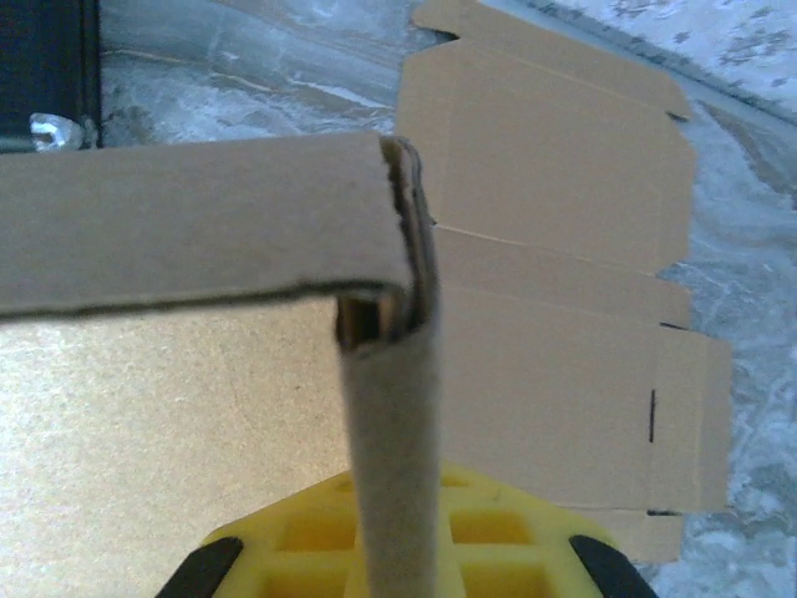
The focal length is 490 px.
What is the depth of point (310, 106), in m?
0.32
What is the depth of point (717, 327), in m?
0.41
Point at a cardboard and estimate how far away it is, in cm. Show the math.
Pixel: (585, 398)
Opposite edges: (532, 26), (604, 524)
Size in the image = √((604 − 532)² + (524 − 26)²) = 503 px
Actual size ≈ 38.3 cm
Depth = focal length × actual size ÷ size in the image = 490 × 38.3 ÷ 503 = 37.3 cm
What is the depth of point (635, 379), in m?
0.38
